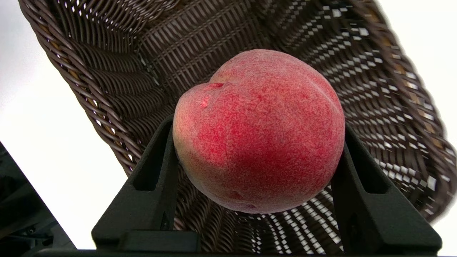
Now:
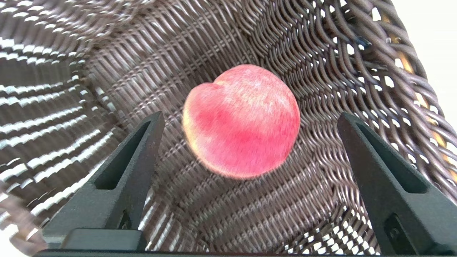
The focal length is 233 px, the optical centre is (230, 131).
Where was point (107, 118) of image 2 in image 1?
[151, 81]
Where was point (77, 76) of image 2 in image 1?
[131, 48]
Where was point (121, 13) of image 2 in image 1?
[169, 2]
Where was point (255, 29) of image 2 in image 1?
[267, 14]
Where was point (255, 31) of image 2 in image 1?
[267, 16]
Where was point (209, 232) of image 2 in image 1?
hidden
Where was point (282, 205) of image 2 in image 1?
hidden
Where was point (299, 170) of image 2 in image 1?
hidden
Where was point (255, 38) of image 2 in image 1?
[268, 21]
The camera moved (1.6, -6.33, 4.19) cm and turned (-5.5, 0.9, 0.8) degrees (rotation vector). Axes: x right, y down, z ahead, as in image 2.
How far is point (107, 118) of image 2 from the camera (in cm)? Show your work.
Match in image 1: (151, 81)
Lens distortion: small
With the camera's turn undone = (151, 81) rotated by (5.5, -0.9, -0.8) degrees = (144, 58)
Shift in y = 58 - 118 = -60 px
Pixels from centre = 58 - 131 = -73 px
Depth = (focal length * move down - pixels from centre * move ahead) / shift = (233 * (-6.33) - (-73) * 4.19) / (-60) = (-1474.89 - (-305.87)) / (-60) = -1169.02 / (-60) = 19.5 cm
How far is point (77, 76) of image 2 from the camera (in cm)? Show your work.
Match in image 1: (131, 48)
Lens distortion: small
With the camera's turn undone = (131, 48) rotated by (5.5, -0.9, -0.8) degrees = (121, 23)
Shift in y = 23 - 76 = -53 px
Pixels from centre = 23 - 131 = -108 px
Depth = (focal length * move down - pixels from centre * move ahead) / shift = (233 * (-6.33) - (-108) * 4.19) / (-53) = (-1474.89 - (-452.52)) / (-53) = -1022.37 / (-53) = 19.3 cm
